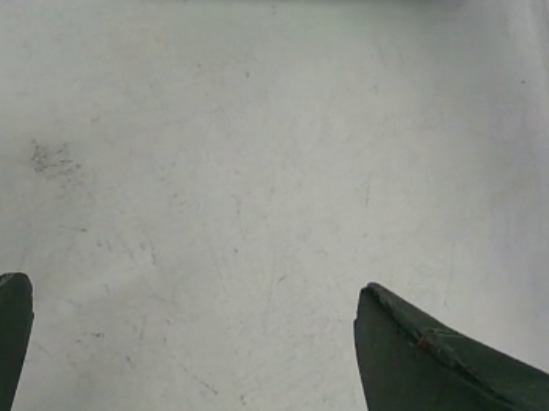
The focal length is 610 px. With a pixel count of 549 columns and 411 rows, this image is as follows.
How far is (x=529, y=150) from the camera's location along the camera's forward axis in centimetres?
49.7

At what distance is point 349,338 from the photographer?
328 millimetres

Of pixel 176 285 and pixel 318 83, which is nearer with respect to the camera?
pixel 176 285

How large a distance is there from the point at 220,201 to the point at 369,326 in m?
0.142

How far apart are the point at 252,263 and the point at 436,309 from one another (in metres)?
0.158

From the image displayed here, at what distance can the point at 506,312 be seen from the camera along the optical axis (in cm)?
45.4

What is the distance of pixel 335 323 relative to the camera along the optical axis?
320 millimetres

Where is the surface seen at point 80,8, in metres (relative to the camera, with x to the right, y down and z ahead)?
(-0.073, -0.074, 0.226)

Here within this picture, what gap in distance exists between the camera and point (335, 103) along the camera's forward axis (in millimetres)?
330

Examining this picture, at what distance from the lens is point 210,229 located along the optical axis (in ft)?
0.869

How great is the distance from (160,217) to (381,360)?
5.51 inches

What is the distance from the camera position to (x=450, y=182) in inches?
16.10

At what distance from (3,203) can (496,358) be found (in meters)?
0.165

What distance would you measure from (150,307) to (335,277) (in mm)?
115

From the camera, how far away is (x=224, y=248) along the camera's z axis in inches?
10.63

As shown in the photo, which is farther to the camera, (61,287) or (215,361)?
(215,361)

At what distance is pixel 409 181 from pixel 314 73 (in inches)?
3.83

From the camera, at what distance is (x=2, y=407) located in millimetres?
124

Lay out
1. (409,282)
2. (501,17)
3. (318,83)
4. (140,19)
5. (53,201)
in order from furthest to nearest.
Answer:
(501,17)
(409,282)
(318,83)
(140,19)
(53,201)

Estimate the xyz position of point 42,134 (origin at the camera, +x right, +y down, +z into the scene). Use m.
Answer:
(-0.083, -0.025, 0.212)

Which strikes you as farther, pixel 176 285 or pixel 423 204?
pixel 423 204

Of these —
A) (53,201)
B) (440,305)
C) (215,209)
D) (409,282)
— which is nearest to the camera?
(53,201)

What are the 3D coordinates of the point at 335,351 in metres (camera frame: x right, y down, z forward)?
(0.031, 0.075, 0.319)
